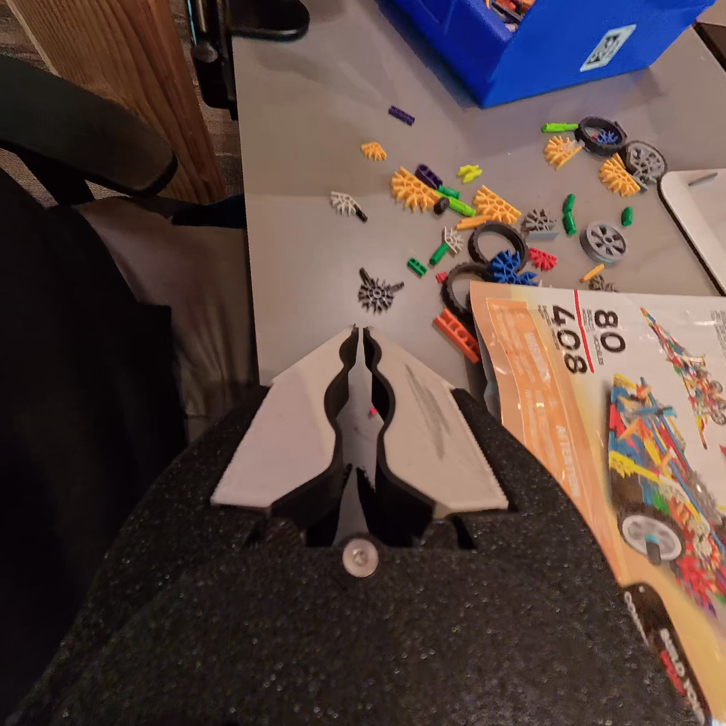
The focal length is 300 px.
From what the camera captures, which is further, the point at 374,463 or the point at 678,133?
the point at 678,133

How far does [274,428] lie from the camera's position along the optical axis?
81mm

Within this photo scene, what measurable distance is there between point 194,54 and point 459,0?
9.13 inches

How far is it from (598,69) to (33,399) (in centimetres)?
51.8

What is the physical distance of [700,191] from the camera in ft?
0.939

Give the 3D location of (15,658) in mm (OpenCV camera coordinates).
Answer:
(-131, 111, 115)

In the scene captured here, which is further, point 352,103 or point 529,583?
point 352,103

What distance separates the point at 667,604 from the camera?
156mm

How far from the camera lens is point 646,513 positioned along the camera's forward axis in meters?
0.173

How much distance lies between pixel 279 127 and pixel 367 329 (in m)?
0.193

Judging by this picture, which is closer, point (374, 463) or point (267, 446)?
point (267, 446)

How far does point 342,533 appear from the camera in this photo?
0.152 m

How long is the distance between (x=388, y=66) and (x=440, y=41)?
0.162ft

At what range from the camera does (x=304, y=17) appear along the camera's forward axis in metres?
0.264

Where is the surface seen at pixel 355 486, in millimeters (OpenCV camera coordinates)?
(-4, 65, 160)

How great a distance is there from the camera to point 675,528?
0.569 ft

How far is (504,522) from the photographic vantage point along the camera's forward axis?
0.199ft

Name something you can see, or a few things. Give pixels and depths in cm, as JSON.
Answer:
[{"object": "chair armrest", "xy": [78, 129], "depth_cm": 28.9}, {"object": "black snowflake connector", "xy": [376, 292], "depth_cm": 19.6}, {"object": "printed booklet", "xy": [589, 393], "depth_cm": 19.3}]
